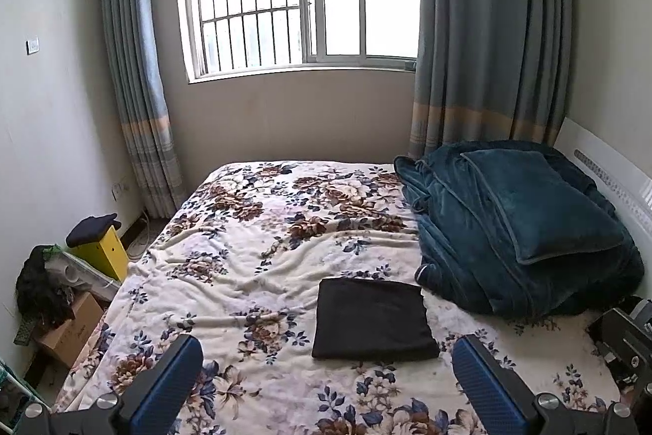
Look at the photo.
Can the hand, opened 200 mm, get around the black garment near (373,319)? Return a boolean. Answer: false
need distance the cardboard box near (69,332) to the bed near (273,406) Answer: ~1273 mm
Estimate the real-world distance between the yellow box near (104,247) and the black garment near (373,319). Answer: Roughly 1606 mm.
